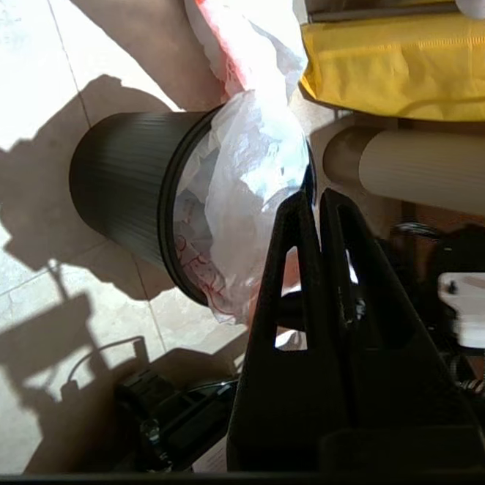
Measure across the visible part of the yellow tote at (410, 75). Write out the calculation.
Real size ≈ 19.0 cm
Opposite edges: (410, 118), (411, 15)
Size in the image = √((411 − 410)² + (118 − 15)²) = 103 px
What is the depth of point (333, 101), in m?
0.971
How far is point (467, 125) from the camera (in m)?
1.052
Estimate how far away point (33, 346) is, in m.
0.682
